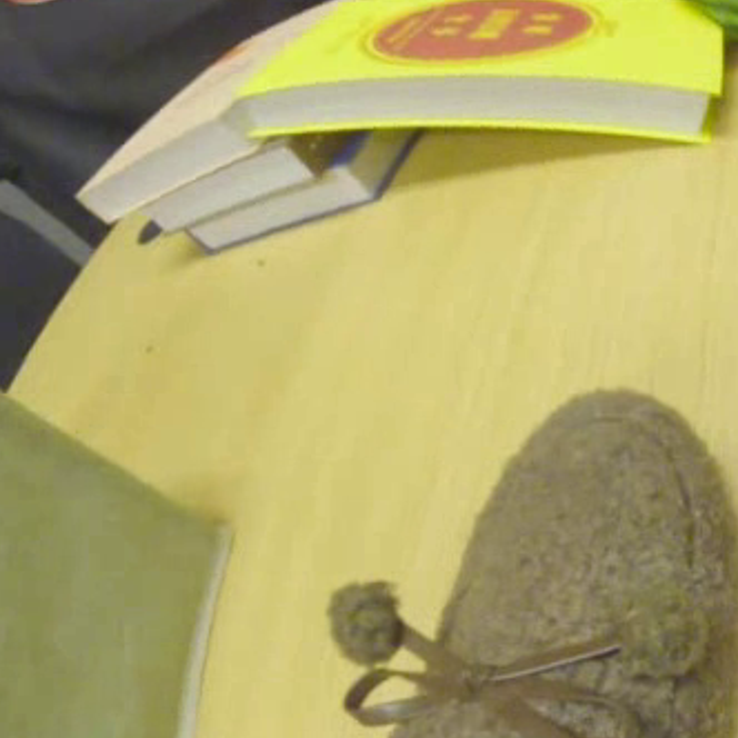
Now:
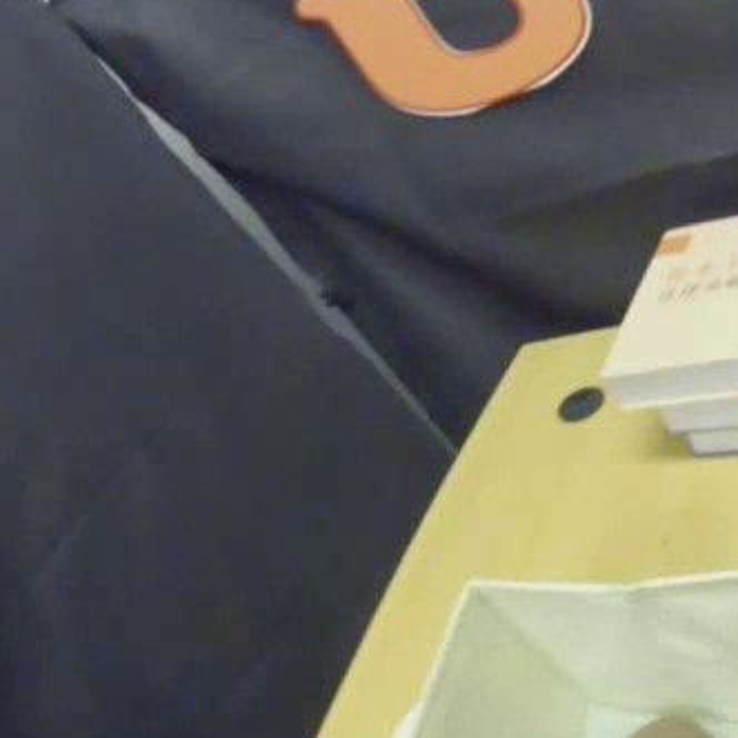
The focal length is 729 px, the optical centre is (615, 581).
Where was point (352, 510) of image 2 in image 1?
hidden
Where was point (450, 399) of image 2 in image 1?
hidden
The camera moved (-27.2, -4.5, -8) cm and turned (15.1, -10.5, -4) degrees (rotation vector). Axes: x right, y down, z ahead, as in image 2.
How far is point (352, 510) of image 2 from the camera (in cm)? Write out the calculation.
Match in image 1: hidden, so can't triangulate
Depth ≈ 108.8 cm
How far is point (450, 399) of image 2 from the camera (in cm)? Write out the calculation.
Match in image 1: hidden, so can't triangulate
Depth ≈ 110.1 cm
